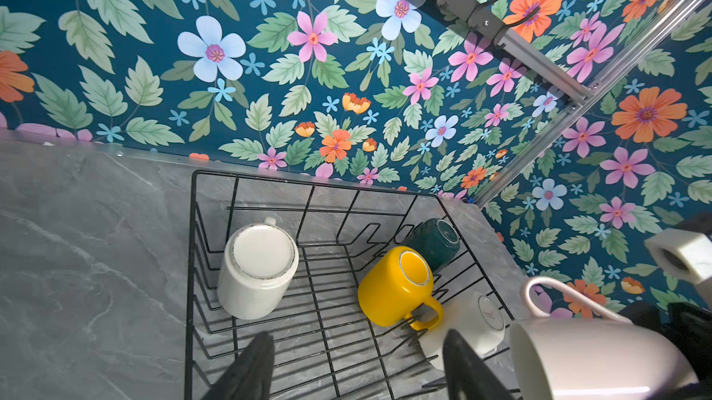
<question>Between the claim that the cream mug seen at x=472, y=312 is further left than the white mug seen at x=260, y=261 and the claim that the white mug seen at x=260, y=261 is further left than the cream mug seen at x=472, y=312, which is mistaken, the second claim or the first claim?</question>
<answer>The first claim.</answer>
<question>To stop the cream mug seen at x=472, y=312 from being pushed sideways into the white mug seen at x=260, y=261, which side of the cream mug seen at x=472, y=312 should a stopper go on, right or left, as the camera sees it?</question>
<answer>Left.</answer>
